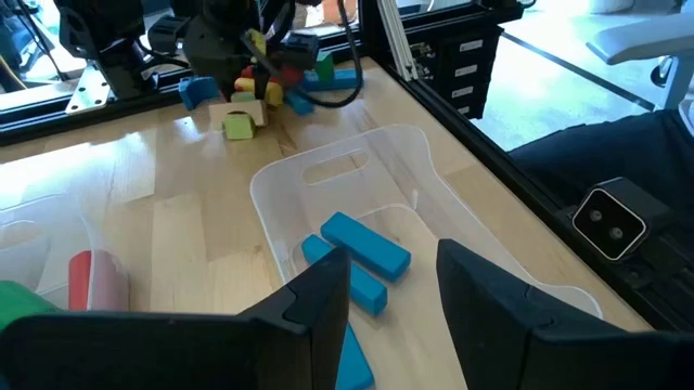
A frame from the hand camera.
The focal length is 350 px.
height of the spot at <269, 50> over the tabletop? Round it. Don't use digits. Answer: nine centimetres
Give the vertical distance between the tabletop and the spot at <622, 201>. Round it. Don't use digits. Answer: six centimetres
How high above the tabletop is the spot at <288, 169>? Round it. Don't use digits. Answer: eight centimetres
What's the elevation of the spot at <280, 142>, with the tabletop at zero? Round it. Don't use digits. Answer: zero centimetres
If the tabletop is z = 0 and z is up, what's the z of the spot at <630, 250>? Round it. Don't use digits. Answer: three centimetres
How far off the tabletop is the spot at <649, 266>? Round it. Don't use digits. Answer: two centimetres
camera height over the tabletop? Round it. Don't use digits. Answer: twenty-five centimetres
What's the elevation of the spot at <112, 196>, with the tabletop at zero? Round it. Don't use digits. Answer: zero centimetres
